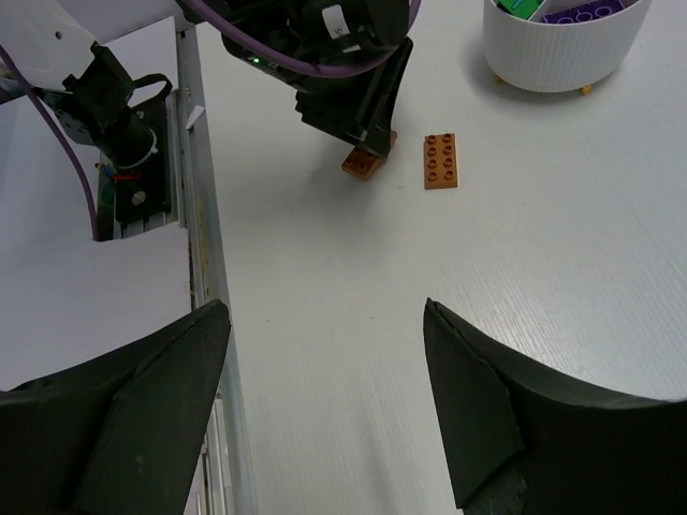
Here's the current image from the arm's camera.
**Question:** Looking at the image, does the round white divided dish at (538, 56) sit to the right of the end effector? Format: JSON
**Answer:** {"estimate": true}

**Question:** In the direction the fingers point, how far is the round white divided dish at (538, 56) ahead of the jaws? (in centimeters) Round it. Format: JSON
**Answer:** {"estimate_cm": 32}

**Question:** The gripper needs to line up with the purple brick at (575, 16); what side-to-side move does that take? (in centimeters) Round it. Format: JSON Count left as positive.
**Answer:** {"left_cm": -22}

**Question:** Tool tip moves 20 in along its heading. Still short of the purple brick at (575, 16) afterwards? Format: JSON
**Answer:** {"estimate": false}

